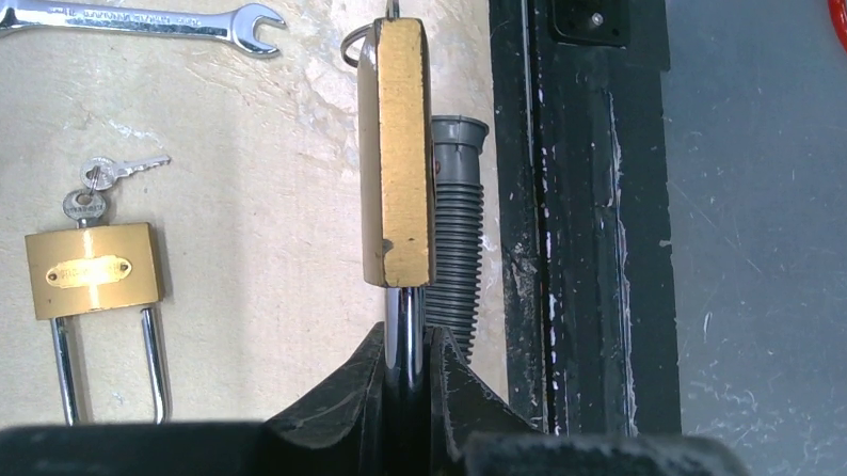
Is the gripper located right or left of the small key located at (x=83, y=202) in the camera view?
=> right
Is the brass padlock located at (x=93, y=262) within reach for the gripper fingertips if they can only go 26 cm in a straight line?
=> yes
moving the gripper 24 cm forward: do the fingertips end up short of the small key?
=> no
